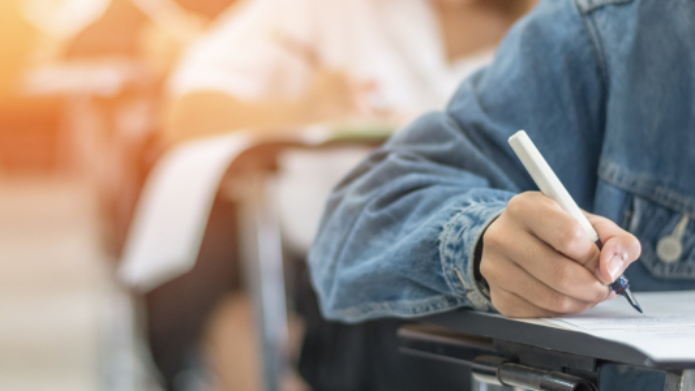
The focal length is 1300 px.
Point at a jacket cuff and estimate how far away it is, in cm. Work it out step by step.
Location: (466, 248)
Edge pixels: (459, 296), (481, 197)
Size in pixels = √((481 − 459)² + (296 − 197)²) = 101 px
True size ≈ 7.0 cm
Depth = focal length × true size / size in pixels = 1300 × 7.0 / 101 = 90.1 cm
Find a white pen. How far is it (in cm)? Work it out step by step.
Location: (562, 200)
Edge pixels: (514, 134), (643, 312)
Size in pixels = √((643 − 514)² + (312 − 134)²) = 220 px
True size ≈ 14.0 cm
Depth = focal length × true size / size in pixels = 1300 × 14.0 / 220 = 82.7 cm
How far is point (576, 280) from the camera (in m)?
0.82
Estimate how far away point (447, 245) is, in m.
0.90
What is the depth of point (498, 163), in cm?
100.8
